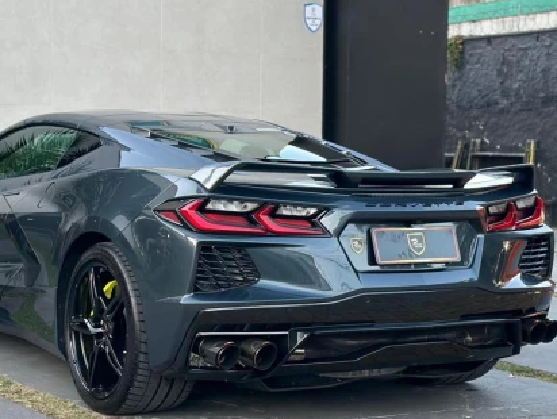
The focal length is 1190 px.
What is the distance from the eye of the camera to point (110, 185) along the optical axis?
5.26 m

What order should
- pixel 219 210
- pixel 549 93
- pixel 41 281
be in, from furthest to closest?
1. pixel 549 93
2. pixel 41 281
3. pixel 219 210

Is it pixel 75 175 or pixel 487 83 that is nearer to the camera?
pixel 75 175

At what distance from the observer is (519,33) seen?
18.0m

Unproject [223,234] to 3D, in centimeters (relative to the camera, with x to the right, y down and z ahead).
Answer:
(-22, 10, 474)

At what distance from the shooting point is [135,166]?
5.23 m

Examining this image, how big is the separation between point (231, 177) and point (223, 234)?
26 centimetres

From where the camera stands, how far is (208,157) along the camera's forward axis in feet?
17.4

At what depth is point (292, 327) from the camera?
15.6 feet

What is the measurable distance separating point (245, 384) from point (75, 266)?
0.99 metres

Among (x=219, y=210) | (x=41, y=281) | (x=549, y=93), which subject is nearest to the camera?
(x=219, y=210)

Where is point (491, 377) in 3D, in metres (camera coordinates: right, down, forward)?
(1.15, 0.91, 6.43)

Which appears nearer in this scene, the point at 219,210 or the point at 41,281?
the point at 219,210

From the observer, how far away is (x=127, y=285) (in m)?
4.89

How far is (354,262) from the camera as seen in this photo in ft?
15.8

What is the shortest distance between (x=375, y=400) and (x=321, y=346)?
41.6 inches

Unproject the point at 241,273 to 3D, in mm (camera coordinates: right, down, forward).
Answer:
(-148, 256, 4728)

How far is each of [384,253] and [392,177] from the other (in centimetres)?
34

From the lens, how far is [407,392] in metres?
5.95

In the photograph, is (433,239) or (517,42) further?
(517,42)

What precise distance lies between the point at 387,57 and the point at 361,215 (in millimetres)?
9731

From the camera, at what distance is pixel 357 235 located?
4.87m

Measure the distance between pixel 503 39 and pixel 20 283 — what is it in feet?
44.8
